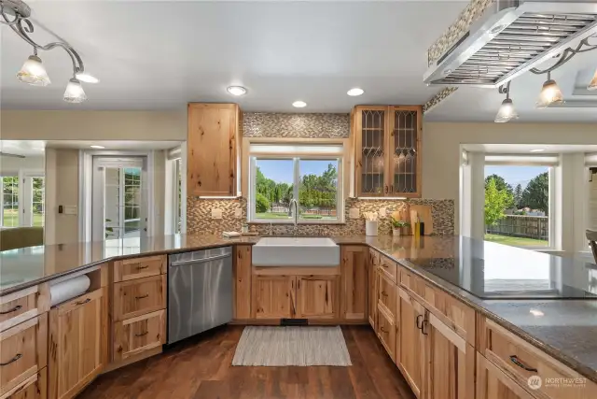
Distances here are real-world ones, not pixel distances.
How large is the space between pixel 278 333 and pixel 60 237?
11.4 feet

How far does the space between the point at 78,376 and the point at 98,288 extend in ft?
1.72

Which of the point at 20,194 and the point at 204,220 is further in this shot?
the point at 20,194

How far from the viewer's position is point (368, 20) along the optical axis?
67.1 inches

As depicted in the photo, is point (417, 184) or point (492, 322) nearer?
point (492, 322)

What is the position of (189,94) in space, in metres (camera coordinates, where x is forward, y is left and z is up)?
(2.91, 1.09, 1.05)

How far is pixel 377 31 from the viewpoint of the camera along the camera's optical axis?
1.81 metres

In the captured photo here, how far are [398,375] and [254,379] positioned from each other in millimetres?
1065

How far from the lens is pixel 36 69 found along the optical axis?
165 centimetres

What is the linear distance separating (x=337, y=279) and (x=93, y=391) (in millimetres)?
2070

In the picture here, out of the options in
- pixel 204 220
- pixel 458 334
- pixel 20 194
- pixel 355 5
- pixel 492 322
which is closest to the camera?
pixel 492 322

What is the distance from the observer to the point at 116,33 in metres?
1.84

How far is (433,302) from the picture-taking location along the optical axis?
1.52m

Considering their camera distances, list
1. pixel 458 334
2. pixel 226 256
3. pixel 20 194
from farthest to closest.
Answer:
1. pixel 20 194
2. pixel 226 256
3. pixel 458 334

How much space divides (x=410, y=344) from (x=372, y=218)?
1739 millimetres

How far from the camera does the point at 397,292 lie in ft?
6.72

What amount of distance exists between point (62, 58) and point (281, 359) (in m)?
2.84

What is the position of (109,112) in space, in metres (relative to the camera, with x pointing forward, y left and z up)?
(3.38, 2.20, 1.01)

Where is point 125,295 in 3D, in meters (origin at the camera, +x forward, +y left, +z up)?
(2.20, 1.31, -0.73)

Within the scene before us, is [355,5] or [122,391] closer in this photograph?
[355,5]

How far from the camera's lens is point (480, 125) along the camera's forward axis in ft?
11.4

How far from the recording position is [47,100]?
3.02 metres

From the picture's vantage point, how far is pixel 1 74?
239 centimetres
